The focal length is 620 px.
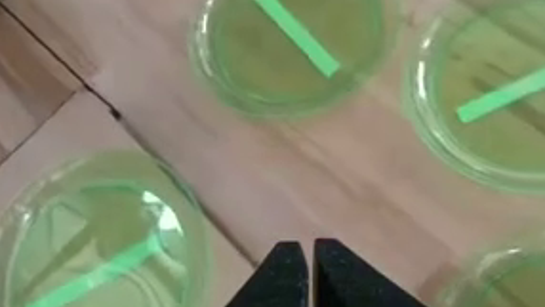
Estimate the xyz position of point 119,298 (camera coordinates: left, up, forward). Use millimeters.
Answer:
(92, -87, 366)

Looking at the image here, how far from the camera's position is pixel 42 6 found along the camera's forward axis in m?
0.55

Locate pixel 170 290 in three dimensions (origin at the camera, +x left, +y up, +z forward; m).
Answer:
(0.060, -0.080, 0.359)

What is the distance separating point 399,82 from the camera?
1.383ft

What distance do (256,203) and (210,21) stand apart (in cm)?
15.9

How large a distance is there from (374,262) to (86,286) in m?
0.18

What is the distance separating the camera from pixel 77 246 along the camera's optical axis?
1.274ft

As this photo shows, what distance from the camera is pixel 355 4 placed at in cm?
45.5

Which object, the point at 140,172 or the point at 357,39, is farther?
the point at 357,39

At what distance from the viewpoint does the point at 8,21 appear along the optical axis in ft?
1.81

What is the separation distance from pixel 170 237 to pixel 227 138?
9.7 cm

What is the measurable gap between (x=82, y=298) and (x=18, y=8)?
0.31 metres

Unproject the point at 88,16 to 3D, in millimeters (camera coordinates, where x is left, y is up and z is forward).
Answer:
(158, 118, 527)

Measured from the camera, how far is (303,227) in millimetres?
399

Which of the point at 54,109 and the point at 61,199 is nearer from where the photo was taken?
the point at 61,199

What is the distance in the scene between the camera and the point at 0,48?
54.2 cm

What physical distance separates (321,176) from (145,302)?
0.14m

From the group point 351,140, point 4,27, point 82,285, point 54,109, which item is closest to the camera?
point 82,285

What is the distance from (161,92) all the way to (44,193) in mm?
118

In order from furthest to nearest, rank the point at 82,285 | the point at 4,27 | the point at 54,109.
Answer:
the point at 4,27
the point at 54,109
the point at 82,285

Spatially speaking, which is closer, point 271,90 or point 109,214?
point 109,214

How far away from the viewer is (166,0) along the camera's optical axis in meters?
0.51

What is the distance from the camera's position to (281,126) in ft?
1.42
